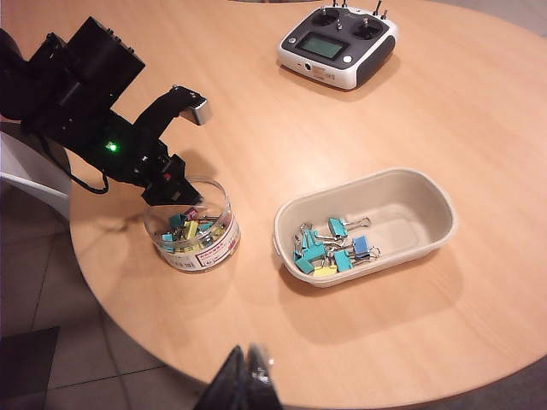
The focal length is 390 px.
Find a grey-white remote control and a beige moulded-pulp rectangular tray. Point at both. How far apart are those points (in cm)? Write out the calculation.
Grey-white remote control: pixel (339, 47), depth: about 63.7 cm
Beige moulded-pulp rectangular tray: pixel (427, 213), depth: about 44.6 cm
Offset across the image: about 27.6 cm
Depth offset = 63.7 - 44.6 = 19.1 cm
Straight-line distance = sqrt(offset across the image^2 + depth offset^2) = sqrt(27.6^2 + 19.1^2) = 33.6 cm
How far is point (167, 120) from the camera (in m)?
0.424
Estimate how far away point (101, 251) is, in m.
0.505
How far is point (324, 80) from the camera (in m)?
0.646
